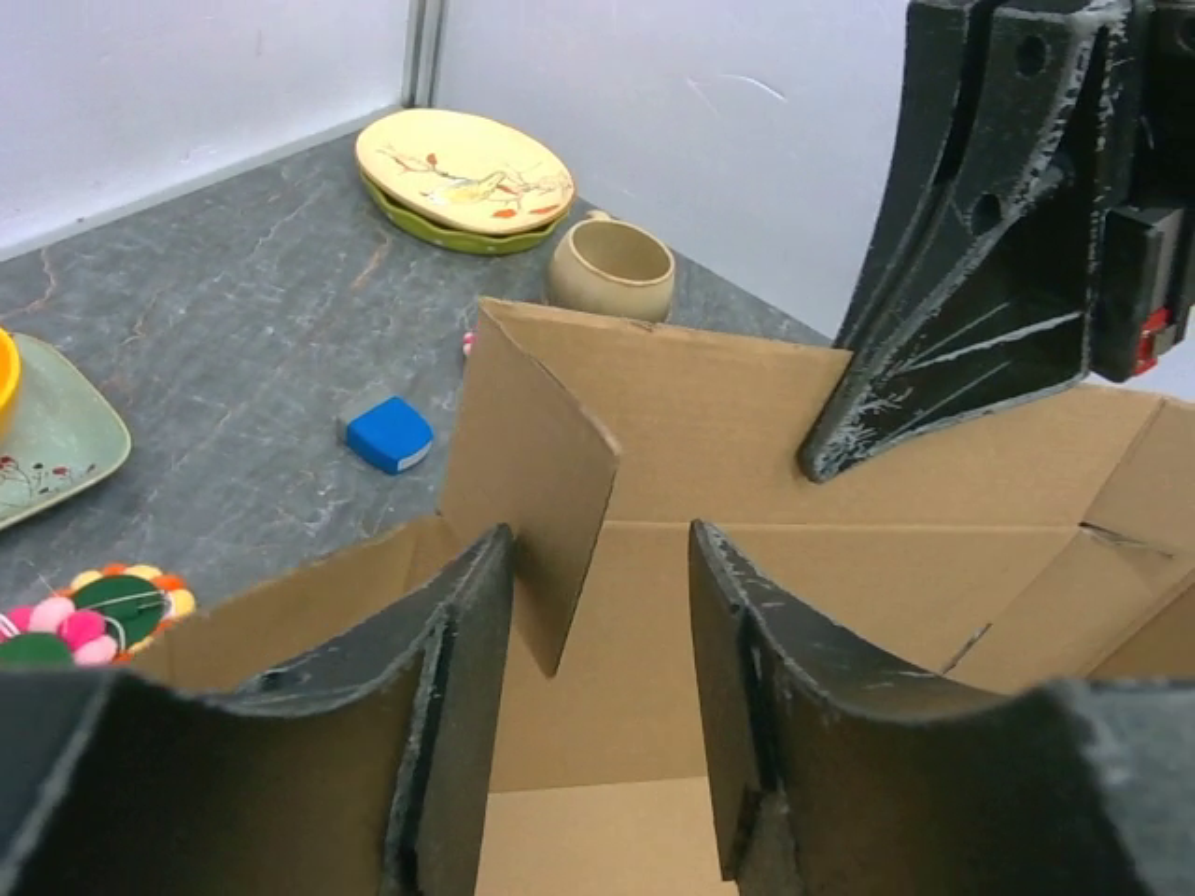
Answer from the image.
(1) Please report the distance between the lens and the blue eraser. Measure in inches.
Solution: 18.3 inches.
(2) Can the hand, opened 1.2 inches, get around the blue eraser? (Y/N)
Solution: N.
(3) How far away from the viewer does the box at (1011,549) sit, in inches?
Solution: 11.0 inches.
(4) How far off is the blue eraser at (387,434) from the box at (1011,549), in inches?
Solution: 13.9 inches.
